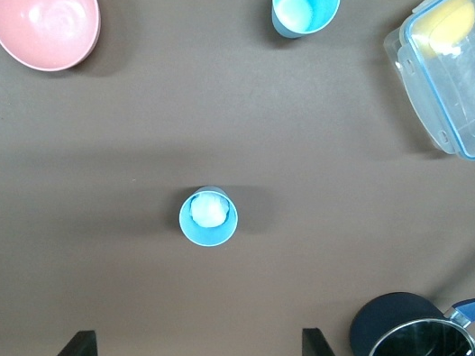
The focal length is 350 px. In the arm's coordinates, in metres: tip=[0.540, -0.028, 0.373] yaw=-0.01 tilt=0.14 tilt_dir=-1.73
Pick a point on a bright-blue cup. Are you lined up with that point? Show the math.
Bright-blue cup: at (208, 237)
Spot straight below the gripper: (219, 183)
Error right in the image ≈ -0.015 m
Error up in the image ≈ -0.071 m
Image right, in the arm's axes = (cos(yaw), sin(yaw)) = (cos(-0.01), sin(-0.01)) = (1.000, -0.010)
Image up, in the arm's axes = (-sin(yaw), cos(yaw)) = (0.010, 1.000)
Move = error right × image right + error up × image up = -0.015 × (1.000, -0.010) + (-0.071) × (0.010, 1.000) = (-0.016, -0.071) m
New position = tip + move = (0.540, -0.028) + (-0.016, -0.071) = (0.524, -0.099) m
Distance to move = √((-0.016)² + (-0.071)²) = 0.073 m
Lined up (within 0.02 m)? 0.073 ≥ 0.02, so no
